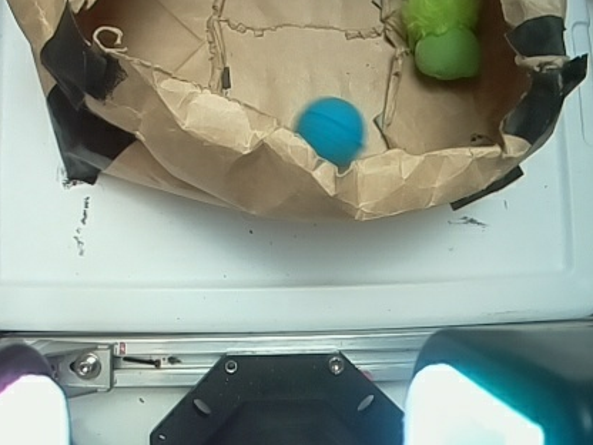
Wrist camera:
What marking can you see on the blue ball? A thin line across it
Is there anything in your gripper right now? No, it's empty
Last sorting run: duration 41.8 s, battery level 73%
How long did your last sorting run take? Your last sorting run took 41.8 seconds.
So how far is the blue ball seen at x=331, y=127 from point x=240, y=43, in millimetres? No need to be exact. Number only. 80
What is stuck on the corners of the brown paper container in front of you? Pieces of black tape are stuck on the corners of the paper container.
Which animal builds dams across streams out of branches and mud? The beaver
